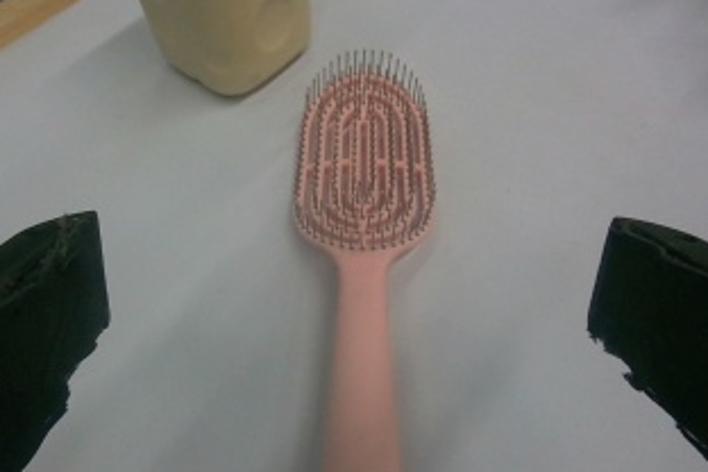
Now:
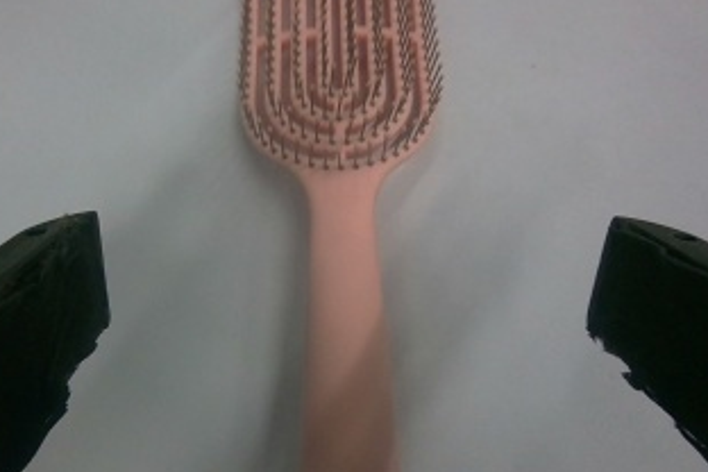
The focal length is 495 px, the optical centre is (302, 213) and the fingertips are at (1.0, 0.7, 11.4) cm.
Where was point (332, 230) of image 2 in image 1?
[354, 290]
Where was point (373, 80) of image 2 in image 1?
[388, 193]
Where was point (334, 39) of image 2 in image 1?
[361, 166]
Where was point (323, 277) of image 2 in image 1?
[346, 323]
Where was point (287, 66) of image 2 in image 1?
[327, 183]
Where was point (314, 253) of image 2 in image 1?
[340, 306]
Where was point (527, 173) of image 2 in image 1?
[506, 265]
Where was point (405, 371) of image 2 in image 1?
[415, 430]
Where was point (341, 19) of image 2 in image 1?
[367, 153]
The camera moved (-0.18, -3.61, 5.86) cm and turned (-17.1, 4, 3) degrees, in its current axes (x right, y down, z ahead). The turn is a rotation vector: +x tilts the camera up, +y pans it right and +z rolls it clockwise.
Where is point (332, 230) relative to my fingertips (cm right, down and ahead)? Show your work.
In image 1: (354, 290)
Lens distortion: small
Corrected for the turn = (354, 290) rotated by (17.1, -4, -3) degrees = (319, 139)
Shift in y = 139 − 230 = -91 px
Pixels from centre = 139 − 213 = -74 px
Depth = (focal length × move down − pixels from centre × move ahead) ÷ shift = (495 × (-3.61) − (-74) × 5.86) ÷ (-91) = (-1786.95 − (-433.64)) ÷ (-91) = -1353.31 ÷ (-91) = 14.9 cm
Right of the camera = (x − centre x) × depth ÷ focal length = (332 − 302) × 14.9 ÷ 495 = 0.9 cm
Down from the camera = (y − centre y) × depth ÷ focal length = (230 − 213) × 14.9 ÷ 495 = 0.5 cm
From the fingertips = (right, down, depth) − fingertips = (0.9, 0.5, 14.9) − (1.0, 0.7, 11.4) = (-0.1, -0.2, 3.5) cm
If I closed now, would that point be between the fingertips? no
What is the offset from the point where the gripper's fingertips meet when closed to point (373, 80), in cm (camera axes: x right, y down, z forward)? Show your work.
In image 1: (388, 193)
Lens distortion: small
Corrected for the turn = (388, 193) rotated by (17.1, -4, -3) degrees = (351, 36)
Shift in y = 36 − 80 = -44 px
Pixels from centre = 36 − 213 = -177 px
Depth = (focal length × move down − pixels from centre × move ahead) ÷ shift = (495 × (-3.61) − (-177) × 5.86) ÷ (-44) = (-1786.95 − (-1037.22)) ÷ (-44) = -749.73 ÷ (-44) = 17.0 cm
Right of the camera = (x − centre x) × depth ÷ focal length = (373 − 302) × 17.0 ÷ 495 = 2.4 cm
Down from the camera = (y − centre y) × depth ÷ focal length = (80 − 213) × 17.0 ÷ 495 = -4.6 cm
From the fingertips = (right, down, depth) − fingertips = (2.4, -4.6, 17.0) − (1.0, 0.7, 11.4) = (1.4, -5.3, 5.6) cm
If I closed now, would that point be between the fingertips? no
